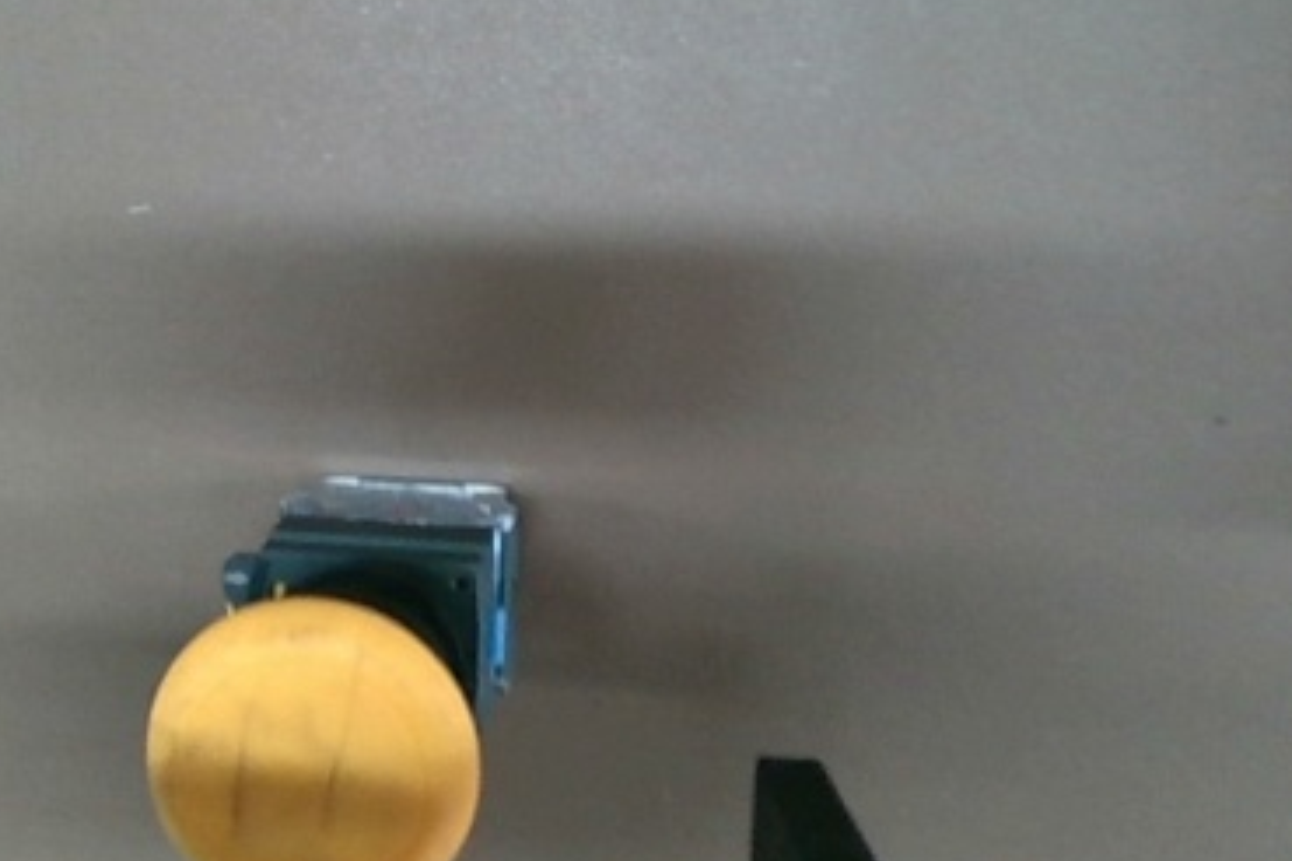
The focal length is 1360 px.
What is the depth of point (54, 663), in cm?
23.9
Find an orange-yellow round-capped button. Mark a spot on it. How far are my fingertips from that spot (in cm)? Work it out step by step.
Where the fingertips would meet: pixel (367, 792), depth ≈ 16.4 cm
Orange-yellow round-capped button: pixel (313, 740), depth ≈ 15.1 cm
Ahead = object depth − fingertip depth = 15.1 − 16.4 = -1.3 cm
Right of the fingertips ≈ -0.5 cm
Down from the fingertips ≈ -1.0 cm
Straight-line distance = √(ahead² + right² + down²) = √((-1.3)² + (-0.5)² + (-1.0)²) = 1.7 cm
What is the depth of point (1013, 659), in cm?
22.1
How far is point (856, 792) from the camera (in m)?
0.227
